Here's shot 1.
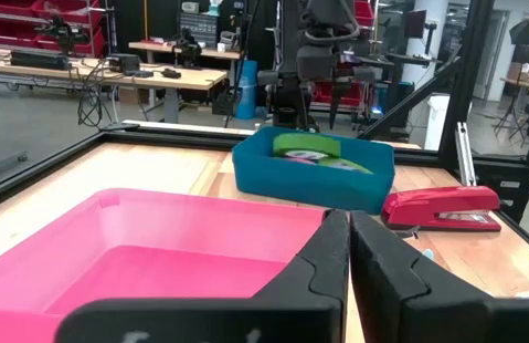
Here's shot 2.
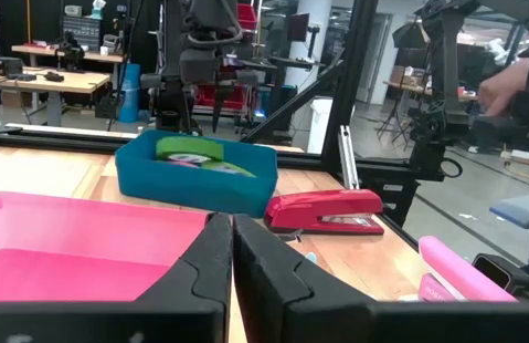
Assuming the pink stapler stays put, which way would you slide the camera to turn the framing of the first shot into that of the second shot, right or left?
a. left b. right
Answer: b. right
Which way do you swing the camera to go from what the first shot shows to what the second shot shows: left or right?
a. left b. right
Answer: b. right
